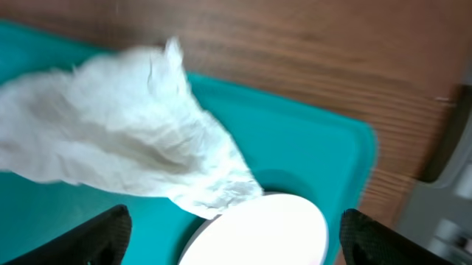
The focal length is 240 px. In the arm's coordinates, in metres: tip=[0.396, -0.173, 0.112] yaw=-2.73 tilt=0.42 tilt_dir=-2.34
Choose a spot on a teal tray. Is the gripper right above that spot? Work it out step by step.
Teal tray: at (308, 149)
Spot straight below the gripper: (182, 136)
Offset right in the image ≈ 0.138 m
Offset up in the image ≈ -0.034 m
Image right, in the arm's axes = (cos(yaw), sin(yaw)) = (cos(-2.73), sin(-2.73)) = (-0.916, -0.400)
Image up, in the arm's axes = (-sin(yaw), cos(yaw)) = (0.400, -0.916)
Move = offset right × image right + offset up × image up = 0.138 × (-0.916, -0.400) + (-0.034) × (0.400, -0.916) = (-0.140, -0.024) m
Target = tip + move = (0.396, -0.173) + (-0.140, -0.024) = (0.256, -0.197) m
Length of the move = √((-0.140)² + (-0.024)²) = 0.142 m
Lined up (within 0.02 m)? 0.142 ≥ 0.02, so no
